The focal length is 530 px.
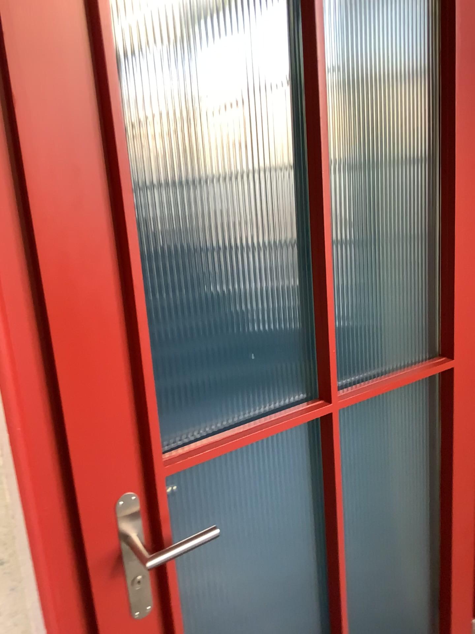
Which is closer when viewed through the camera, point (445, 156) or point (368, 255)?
point (445, 156)

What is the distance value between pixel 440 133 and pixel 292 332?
2.07 metres

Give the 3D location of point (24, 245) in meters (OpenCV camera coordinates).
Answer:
(-0.30, -0.10, 0.73)

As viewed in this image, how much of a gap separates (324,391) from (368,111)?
880mm

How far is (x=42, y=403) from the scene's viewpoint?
0.78 meters

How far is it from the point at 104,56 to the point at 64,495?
645mm

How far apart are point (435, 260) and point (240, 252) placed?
2368 mm

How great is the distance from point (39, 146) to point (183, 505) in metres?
0.63

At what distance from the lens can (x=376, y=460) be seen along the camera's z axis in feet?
5.49

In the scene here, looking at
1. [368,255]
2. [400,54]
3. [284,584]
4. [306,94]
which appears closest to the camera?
[306,94]

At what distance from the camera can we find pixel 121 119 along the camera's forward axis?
2.41 feet

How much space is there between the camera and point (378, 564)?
1.78 metres

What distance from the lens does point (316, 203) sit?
3.20 ft

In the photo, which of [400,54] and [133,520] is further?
[400,54]

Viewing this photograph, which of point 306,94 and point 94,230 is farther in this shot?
point 306,94

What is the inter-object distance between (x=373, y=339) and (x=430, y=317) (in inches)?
11.7

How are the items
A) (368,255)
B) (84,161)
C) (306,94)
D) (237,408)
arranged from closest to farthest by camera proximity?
(84,161)
(306,94)
(368,255)
(237,408)

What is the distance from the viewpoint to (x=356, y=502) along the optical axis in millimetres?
1708

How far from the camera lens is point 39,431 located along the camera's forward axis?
0.78m

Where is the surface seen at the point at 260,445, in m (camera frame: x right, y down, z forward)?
(0.04, 0.25, 1.01)

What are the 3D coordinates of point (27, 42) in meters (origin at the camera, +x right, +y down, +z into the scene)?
(-0.27, -0.35, 0.68)

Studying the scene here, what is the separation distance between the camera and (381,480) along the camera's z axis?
5.59ft

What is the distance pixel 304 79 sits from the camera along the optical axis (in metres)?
0.94
